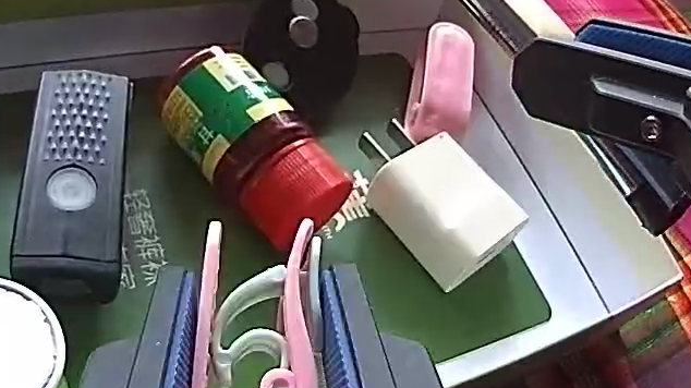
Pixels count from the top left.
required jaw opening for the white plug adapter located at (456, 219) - 4.1 centimetres.
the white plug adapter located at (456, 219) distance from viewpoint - 18.3 centimetres.
